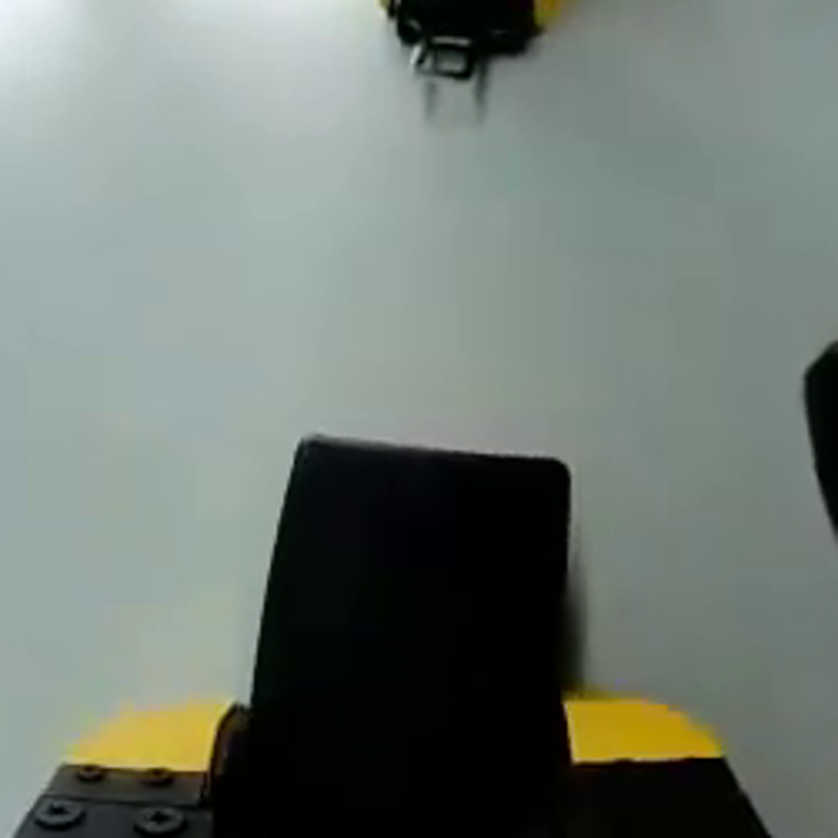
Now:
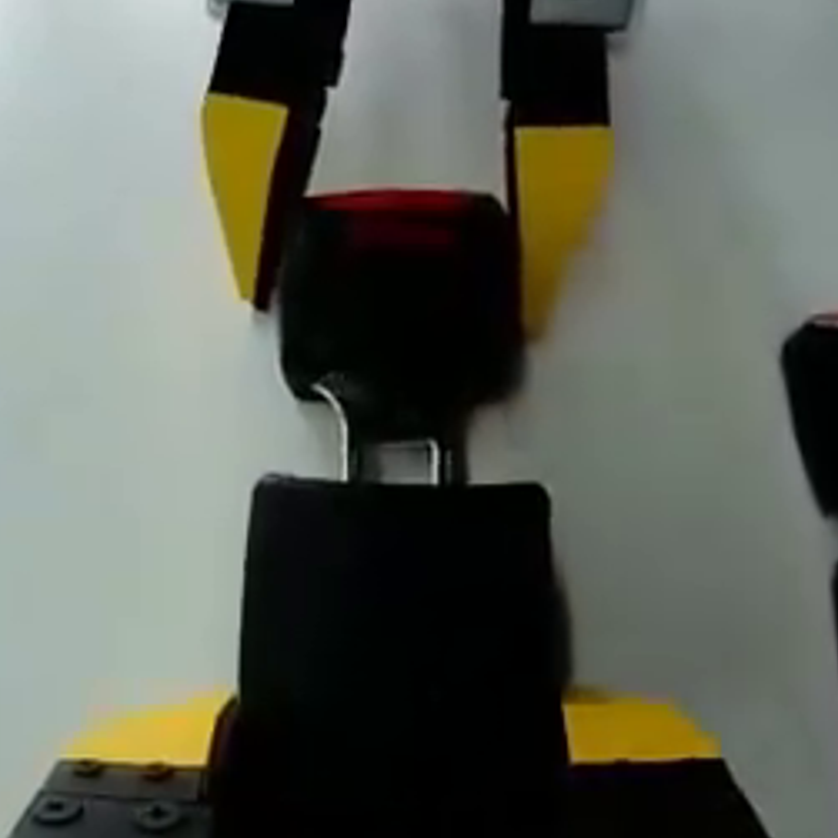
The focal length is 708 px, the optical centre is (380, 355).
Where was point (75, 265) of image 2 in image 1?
[136, 260]
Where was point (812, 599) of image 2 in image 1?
[828, 620]
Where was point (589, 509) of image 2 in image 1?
[610, 516]
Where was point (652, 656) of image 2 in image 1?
[663, 662]
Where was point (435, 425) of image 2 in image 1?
moved
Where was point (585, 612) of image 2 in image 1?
[600, 614]
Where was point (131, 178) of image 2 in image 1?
[196, 186]
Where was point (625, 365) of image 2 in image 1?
[654, 385]
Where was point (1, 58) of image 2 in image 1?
[79, 70]
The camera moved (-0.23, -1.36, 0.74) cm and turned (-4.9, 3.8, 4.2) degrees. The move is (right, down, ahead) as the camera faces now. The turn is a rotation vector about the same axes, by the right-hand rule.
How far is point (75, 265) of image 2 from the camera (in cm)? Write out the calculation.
In image 1: (136, 260)
Lens distortion: too large to triangulate
Depth ~ 18.2 cm
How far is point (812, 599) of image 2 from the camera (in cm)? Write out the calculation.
In image 1: (828, 620)
Lens distortion: too large to triangulate
Depth ~ 12.9 cm
